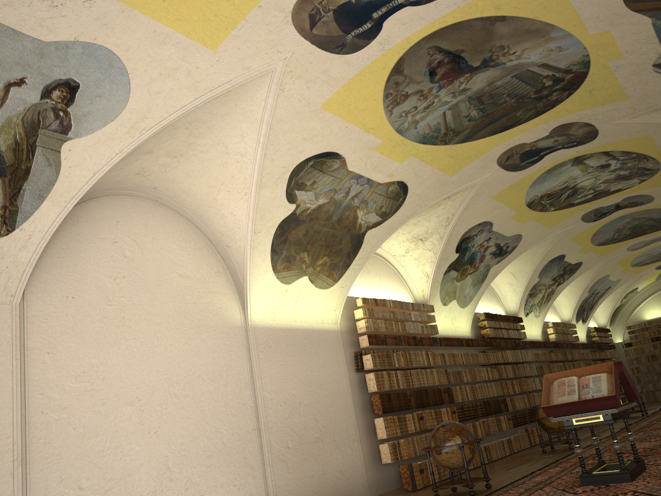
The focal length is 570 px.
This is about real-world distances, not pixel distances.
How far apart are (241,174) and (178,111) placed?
2.19m

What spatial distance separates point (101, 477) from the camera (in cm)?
870

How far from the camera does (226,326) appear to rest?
38.3 ft

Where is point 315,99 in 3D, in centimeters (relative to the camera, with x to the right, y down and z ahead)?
(-26, -282, 1011)

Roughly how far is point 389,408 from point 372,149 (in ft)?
20.9

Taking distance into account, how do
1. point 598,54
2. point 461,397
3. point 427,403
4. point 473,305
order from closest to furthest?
point 598,54 < point 427,403 < point 461,397 < point 473,305

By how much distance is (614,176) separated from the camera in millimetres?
17271

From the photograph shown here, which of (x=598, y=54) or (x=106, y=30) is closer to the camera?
(x=106, y=30)

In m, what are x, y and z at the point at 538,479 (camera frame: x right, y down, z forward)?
(4.19, 4.44, 11.54)

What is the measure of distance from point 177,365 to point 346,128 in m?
5.48

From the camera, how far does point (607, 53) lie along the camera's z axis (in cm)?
1019

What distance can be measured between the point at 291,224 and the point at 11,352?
5.94m

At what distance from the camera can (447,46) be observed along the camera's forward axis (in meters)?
9.75

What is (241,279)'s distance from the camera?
1213cm

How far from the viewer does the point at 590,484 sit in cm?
974

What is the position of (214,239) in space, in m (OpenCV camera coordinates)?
(-2.44, -0.41, 12.07)

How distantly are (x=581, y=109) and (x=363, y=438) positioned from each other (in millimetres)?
9144

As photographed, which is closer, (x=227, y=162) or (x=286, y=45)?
(x=286, y=45)

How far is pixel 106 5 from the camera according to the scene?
23.5ft

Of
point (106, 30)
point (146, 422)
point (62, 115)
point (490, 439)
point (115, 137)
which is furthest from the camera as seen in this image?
point (490, 439)

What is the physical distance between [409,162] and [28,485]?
954 centimetres

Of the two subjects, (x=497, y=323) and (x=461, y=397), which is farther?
(x=497, y=323)

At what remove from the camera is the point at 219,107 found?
374 inches
